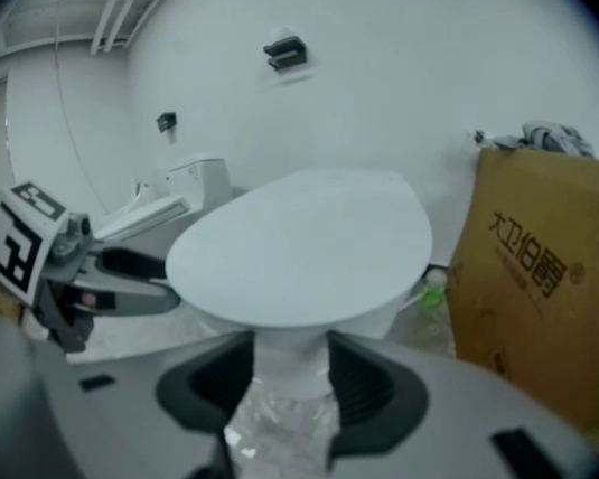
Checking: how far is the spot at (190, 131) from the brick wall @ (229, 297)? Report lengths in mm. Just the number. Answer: Not in this picture.
